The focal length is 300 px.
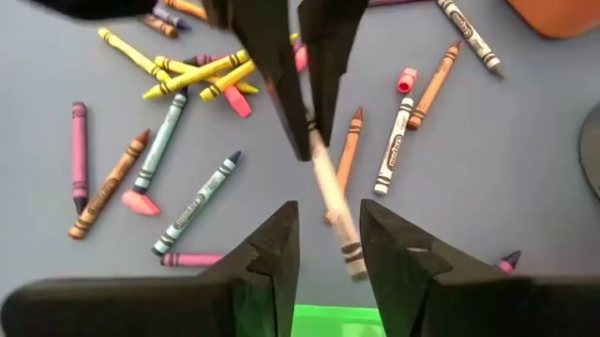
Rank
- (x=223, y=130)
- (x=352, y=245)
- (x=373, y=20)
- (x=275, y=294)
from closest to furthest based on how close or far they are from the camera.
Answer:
1. (x=275, y=294)
2. (x=352, y=245)
3. (x=223, y=130)
4. (x=373, y=20)

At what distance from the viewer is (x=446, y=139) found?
22.4 cm

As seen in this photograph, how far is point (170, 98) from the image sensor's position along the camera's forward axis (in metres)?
0.25

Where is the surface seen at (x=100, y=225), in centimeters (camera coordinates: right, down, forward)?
(-14.1, 4.1, 21.5)

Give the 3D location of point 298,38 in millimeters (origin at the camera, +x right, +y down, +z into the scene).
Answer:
(0, -109, 257)

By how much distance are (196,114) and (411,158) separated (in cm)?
16.7

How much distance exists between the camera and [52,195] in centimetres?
22.5

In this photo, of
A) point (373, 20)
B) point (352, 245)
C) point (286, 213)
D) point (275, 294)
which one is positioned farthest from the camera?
point (373, 20)

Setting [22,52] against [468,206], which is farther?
[22,52]

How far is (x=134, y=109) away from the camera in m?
0.24

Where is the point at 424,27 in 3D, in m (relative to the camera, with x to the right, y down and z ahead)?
(0.106, -0.119, 0.256)

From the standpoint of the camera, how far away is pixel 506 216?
20.4 centimetres

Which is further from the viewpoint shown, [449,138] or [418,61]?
[418,61]

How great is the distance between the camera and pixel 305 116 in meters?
0.13

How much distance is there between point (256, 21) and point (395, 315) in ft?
0.33

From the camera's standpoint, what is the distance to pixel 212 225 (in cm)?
21.2

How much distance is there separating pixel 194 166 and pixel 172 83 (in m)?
0.07

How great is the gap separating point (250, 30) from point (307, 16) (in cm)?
3.9

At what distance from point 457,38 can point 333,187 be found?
20.5 cm

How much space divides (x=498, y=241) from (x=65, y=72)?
362mm

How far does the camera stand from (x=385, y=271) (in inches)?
3.20

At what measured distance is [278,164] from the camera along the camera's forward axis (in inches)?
8.82

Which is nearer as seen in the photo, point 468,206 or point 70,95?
point 468,206
